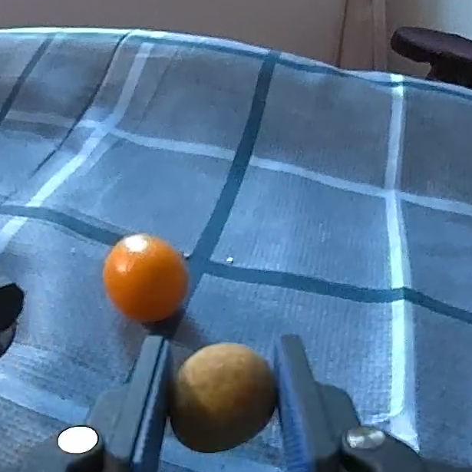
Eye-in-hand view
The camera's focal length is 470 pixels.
**If the photo were cut vertically halfway between the orange at (146, 278) and the small tan round fruit at (224, 408), would the small tan round fruit at (224, 408) be on the right or left piece?**
right

**Suppose the orange at (146, 278) were placed in the small tan round fruit at (224, 408)'s spot. Would it appear smaller in the camera image than it does now?**
no

**Considering only the orange at (146, 278) and the small tan round fruit at (224, 408), is the orange at (146, 278) in the background or the foreground?**
the background

**Looking at this photo, which side of the orange at (146, 278) holds the small tan round fruit at (224, 408), left or right?**
right

